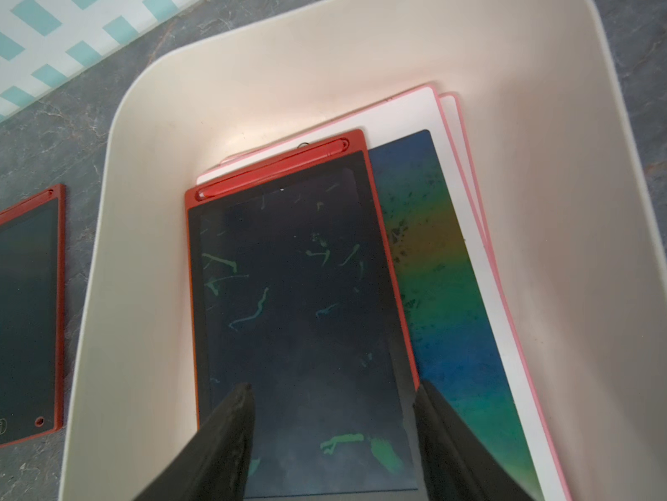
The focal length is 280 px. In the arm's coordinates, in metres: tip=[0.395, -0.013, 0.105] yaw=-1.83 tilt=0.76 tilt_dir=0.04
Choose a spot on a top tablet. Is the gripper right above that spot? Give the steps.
Top tablet: at (302, 305)
Where the gripper would land: (370, 372)
Gap right in the image ≈ -0.041 m
Gap up in the image ≈ 0.036 m
Image right, in the arm's axes = (cos(yaw), sin(yaw)) = (cos(-1.83), sin(-1.83)) = (-0.256, -0.967)
Image up, in the arm's axes = (-sin(yaw), cos(yaw)) = (0.967, -0.256)
Move = gap right * image right + gap up * image up = -0.041 * (-0.256, -0.967) + 0.036 * (0.967, -0.256) = (0.045, 0.030) m
Target = tip + move = (0.395, -0.013) + (0.045, 0.030) = (0.440, 0.017) m
Distance to move = sqrt(0.045^2 + 0.030^2) = 0.054 m
Lined up (within 0.02 m)? 0.054 >= 0.02, so no
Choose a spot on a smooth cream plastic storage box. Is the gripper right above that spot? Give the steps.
Smooth cream plastic storage box: at (136, 283)
Where the gripper would land: (370, 372)
Gap right in the image ≈ -0.141 m
Gap up in the image ≈ 0.047 m
Image right, in the arm's axes = (cos(yaw), sin(yaw)) = (cos(-1.83), sin(-1.83)) = (-0.256, -0.967)
Image up, in the arm's axes = (-sin(yaw), cos(yaw)) = (0.967, -0.256)
Move = gap right * image right + gap up * image up = -0.141 * (-0.256, -0.967) + 0.047 * (0.967, -0.256) = (0.082, 0.124) m
Target = tip + move = (0.395, -0.013) + (0.082, 0.124) = (0.477, 0.111) m
Distance to move = sqrt(0.082^2 + 0.124^2) = 0.149 m
Lined up (within 0.02 m)? 0.149 >= 0.02, so no
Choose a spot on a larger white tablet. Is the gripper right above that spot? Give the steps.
Larger white tablet: at (448, 143)
Where the gripper would land: (370, 372)
Gap right in the image ≈ 0.052 m
Gap up in the image ≈ 0.127 m
Image right, in the arm's axes = (cos(yaw), sin(yaw)) = (cos(-1.83), sin(-1.83)) = (-0.256, -0.967)
Image up, in the arm's axes = (-sin(yaw), cos(yaw)) = (0.967, -0.256)
Move = gap right * image right + gap up * image up = 0.052 * (-0.256, -0.967) + 0.127 * (0.967, -0.256) = (0.109, -0.083) m
Target = tip + move = (0.395, -0.013) + (0.109, -0.083) = (0.504, -0.096) m
Distance to move = sqrt(0.109^2 + (-0.083)^2) = 0.137 m
Lined up (within 0.02 m)? 0.137 >= 0.02, so no
